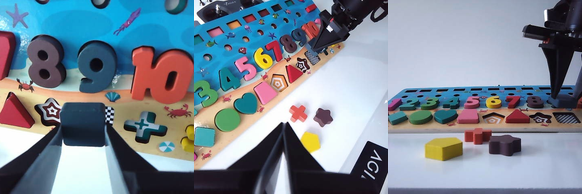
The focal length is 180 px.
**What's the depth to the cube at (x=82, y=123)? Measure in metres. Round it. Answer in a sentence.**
It's about 0.12 m away.

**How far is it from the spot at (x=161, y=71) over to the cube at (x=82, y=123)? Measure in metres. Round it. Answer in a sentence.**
It's about 0.06 m.

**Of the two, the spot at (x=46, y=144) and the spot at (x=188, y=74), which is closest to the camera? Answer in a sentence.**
The closer one is the spot at (x=46, y=144).

